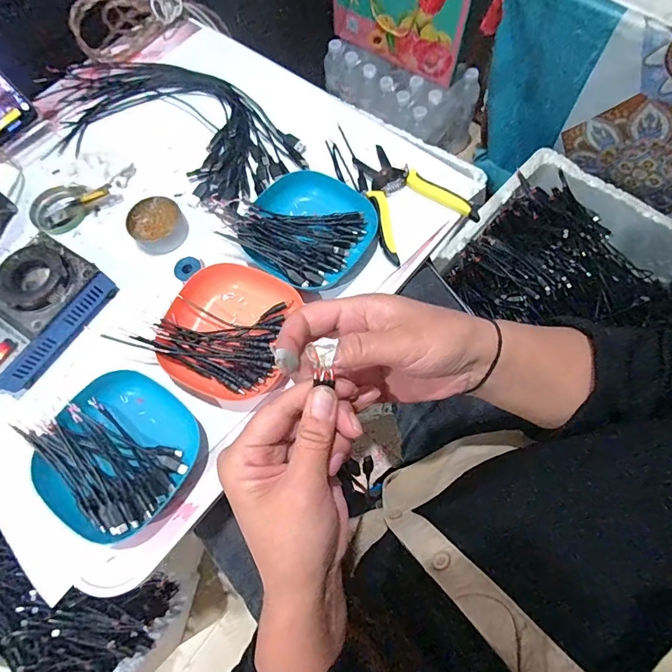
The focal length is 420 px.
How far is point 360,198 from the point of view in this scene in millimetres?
487

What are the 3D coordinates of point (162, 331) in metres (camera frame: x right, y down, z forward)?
(-0.178, -0.004, 0.437)

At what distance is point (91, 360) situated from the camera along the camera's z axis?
0.467 metres

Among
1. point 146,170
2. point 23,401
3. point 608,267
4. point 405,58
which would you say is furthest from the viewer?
point 405,58

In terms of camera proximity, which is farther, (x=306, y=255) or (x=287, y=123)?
(x=287, y=123)

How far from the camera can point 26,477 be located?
15.56 inches

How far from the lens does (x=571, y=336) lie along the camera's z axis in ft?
1.013

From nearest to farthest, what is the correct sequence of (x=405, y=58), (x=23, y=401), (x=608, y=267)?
(x=23, y=401) → (x=608, y=267) → (x=405, y=58)

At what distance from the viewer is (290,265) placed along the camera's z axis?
467mm

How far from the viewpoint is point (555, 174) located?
0.779m

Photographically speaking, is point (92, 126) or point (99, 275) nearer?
point (99, 275)

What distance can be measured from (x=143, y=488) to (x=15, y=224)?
1.239 ft

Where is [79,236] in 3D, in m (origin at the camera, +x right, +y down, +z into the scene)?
(-0.311, -0.121, 0.518)

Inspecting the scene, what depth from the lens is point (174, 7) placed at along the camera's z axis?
620 millimetres

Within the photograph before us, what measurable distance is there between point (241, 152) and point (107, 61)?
11.32 inches

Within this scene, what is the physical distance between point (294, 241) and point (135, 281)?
0.629 feet

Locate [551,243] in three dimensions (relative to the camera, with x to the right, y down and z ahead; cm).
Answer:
(36.2, -15.5, 70.0)

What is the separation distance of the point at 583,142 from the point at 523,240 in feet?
0.786

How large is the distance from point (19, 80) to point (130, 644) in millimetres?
821

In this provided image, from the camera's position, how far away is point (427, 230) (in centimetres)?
48.5

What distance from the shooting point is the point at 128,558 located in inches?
15.55

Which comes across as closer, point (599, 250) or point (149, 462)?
point (149, 462)

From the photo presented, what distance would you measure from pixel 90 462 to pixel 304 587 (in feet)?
0.914
